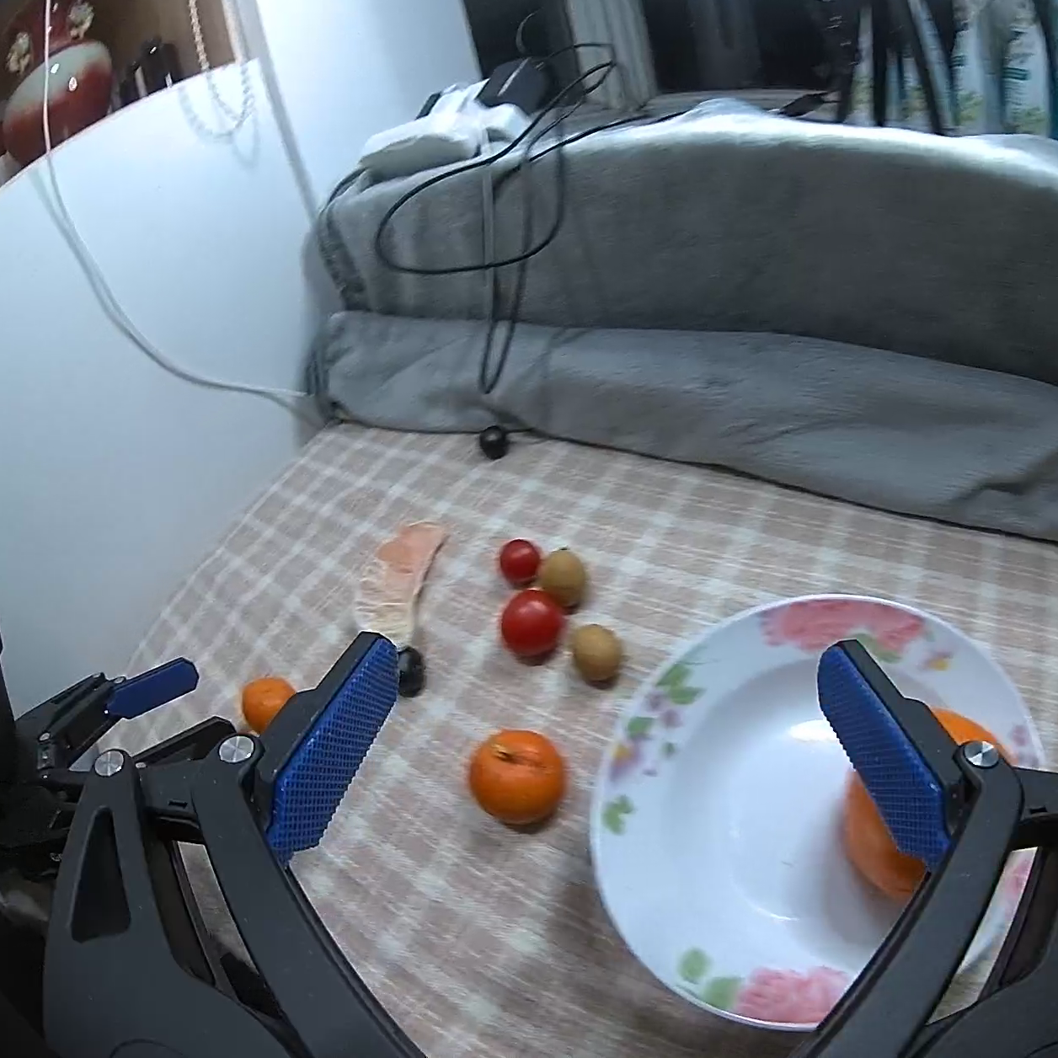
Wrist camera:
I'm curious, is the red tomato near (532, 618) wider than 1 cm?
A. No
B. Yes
B. Yes
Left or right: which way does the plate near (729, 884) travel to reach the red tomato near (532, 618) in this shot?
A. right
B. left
B. left
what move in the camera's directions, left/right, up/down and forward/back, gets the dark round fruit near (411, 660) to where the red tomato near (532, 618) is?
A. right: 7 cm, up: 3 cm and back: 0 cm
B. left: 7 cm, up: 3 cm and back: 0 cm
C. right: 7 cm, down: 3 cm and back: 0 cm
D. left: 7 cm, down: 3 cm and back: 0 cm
A. right: 7 cm, up: 3 cm and back: 0 cm
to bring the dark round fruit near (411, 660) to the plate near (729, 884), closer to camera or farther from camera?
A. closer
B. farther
A. closer
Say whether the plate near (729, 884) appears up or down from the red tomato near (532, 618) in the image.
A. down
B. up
A. down
